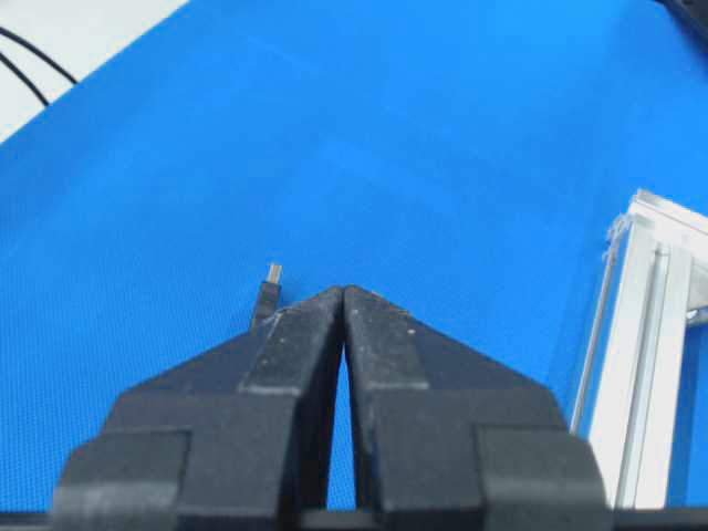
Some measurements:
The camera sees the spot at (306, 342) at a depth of 10.7 cm.
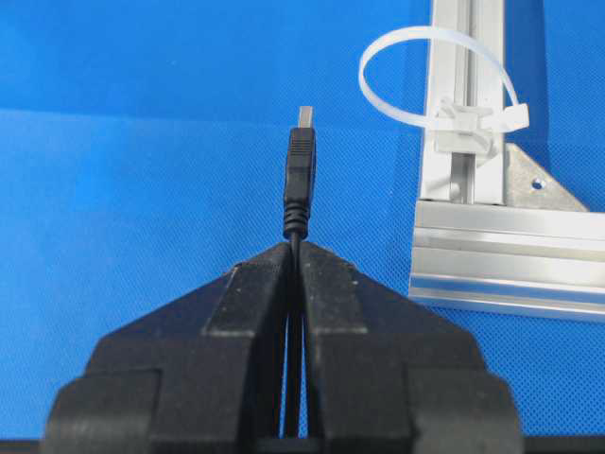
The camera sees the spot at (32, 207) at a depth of 28.2 cm.
